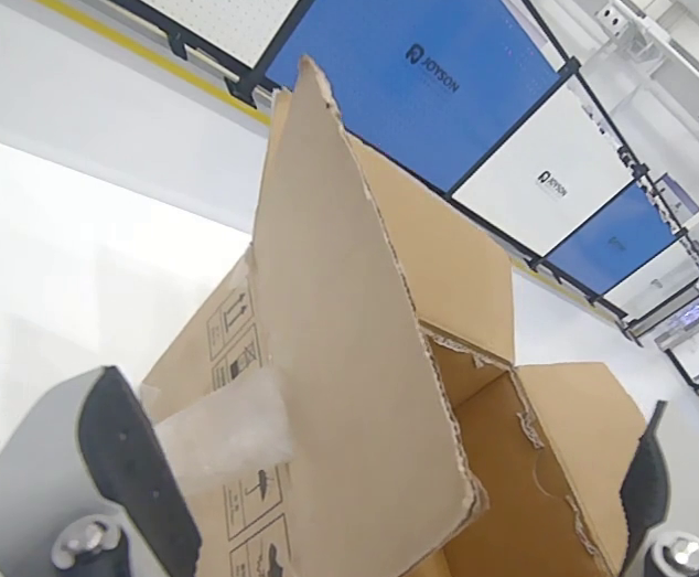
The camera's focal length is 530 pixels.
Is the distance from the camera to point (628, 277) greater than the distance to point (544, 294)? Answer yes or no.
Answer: yes
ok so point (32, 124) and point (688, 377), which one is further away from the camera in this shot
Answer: point (688, 377)
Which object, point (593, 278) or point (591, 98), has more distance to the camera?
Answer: point (593, 278)
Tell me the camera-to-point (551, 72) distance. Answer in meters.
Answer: 2.94 meters
